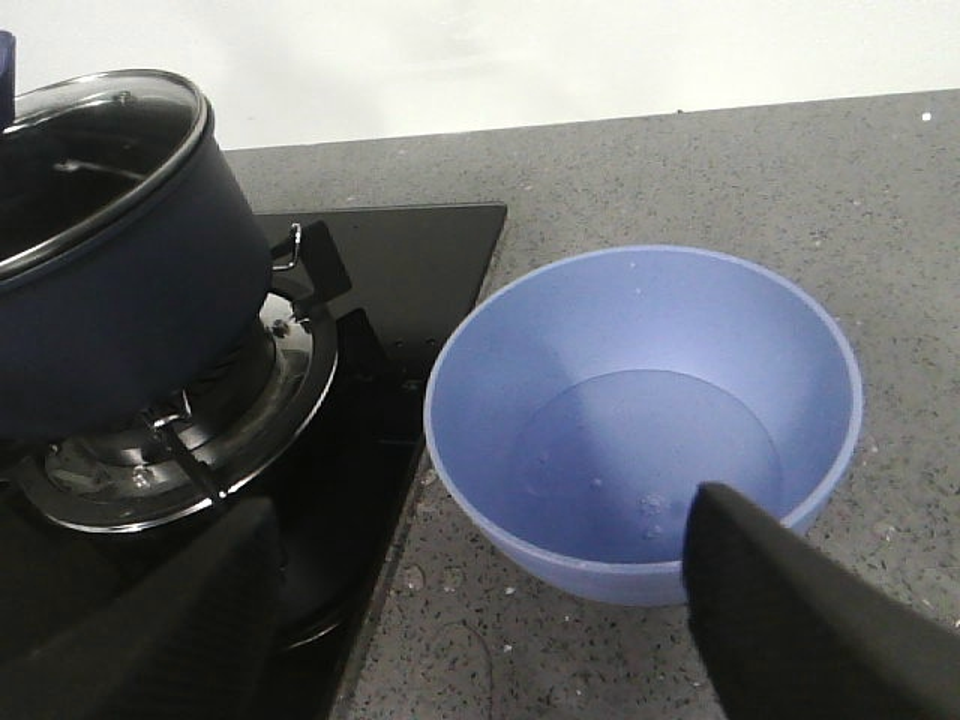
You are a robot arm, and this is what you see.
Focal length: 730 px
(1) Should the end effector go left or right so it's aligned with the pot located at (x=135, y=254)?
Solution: Left.
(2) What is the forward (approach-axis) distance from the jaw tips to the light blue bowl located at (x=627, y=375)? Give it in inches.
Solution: About 8.1in.
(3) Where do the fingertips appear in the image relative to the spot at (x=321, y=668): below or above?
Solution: Above.
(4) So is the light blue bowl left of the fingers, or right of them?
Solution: Right.
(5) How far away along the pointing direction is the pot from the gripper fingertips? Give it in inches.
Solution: About 6.9in.
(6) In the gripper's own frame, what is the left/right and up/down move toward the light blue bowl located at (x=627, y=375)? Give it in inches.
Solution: Right: 2.6in; down: 2.3in.
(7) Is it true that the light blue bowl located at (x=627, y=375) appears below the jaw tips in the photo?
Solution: No.
